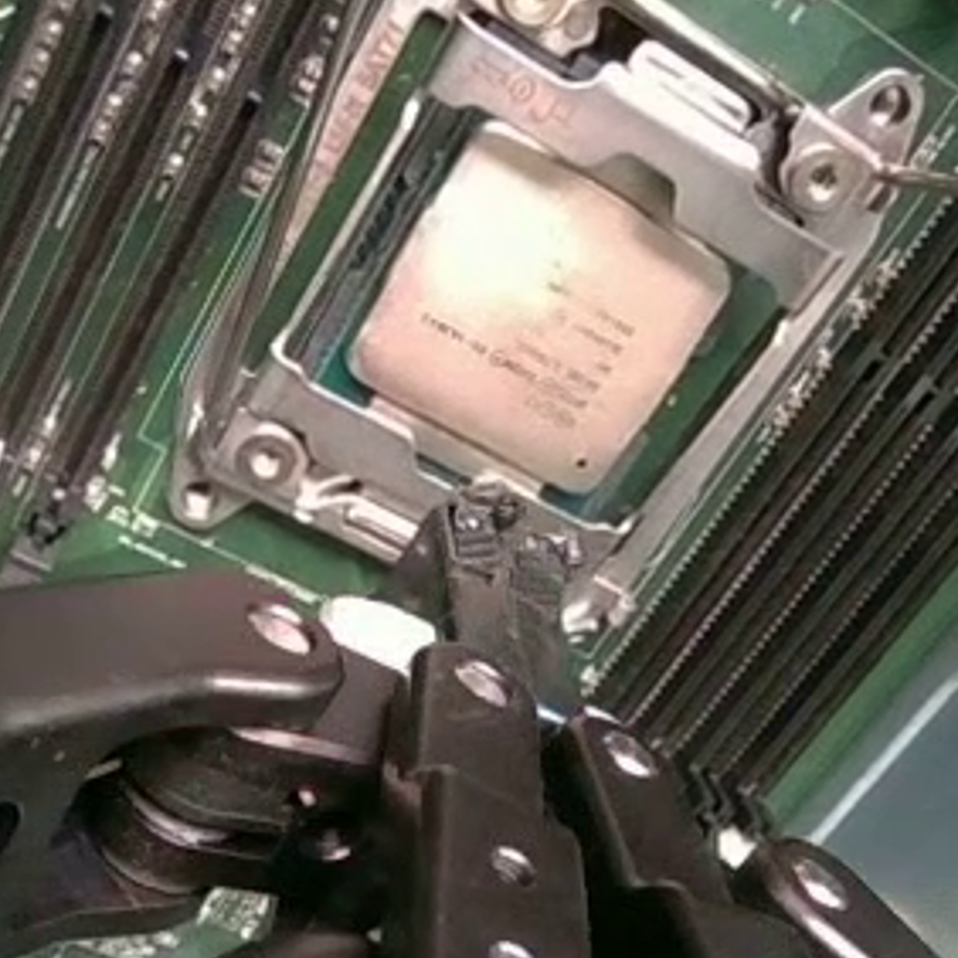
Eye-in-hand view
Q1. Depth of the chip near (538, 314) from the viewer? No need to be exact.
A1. The camera is 18 cm from the chip near (538, 314).

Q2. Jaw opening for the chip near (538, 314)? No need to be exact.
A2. It's about 4 cm across.

